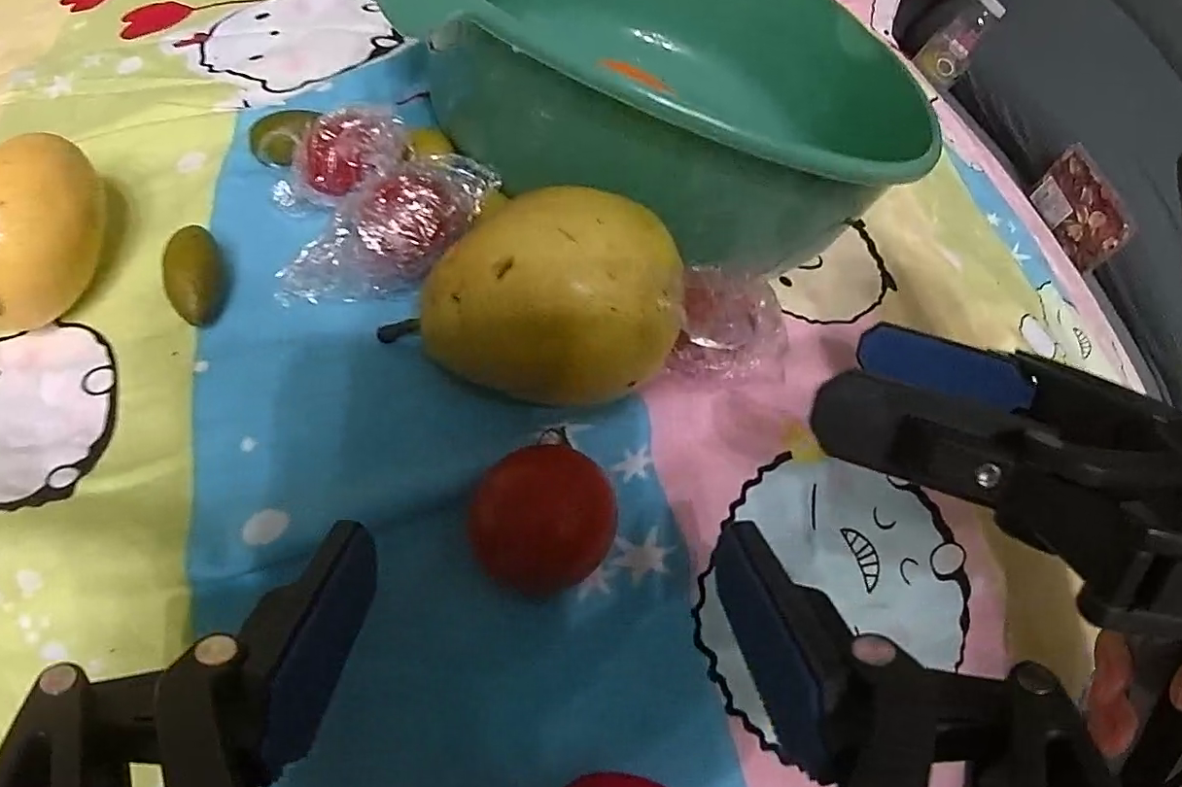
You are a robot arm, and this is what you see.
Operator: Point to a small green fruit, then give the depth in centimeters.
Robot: <196, 275>, 13.9 cm
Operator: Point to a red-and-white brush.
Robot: I don't see a red-and-white brush.
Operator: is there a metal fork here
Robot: nope
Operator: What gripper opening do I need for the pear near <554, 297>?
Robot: roughly 6.0 cm
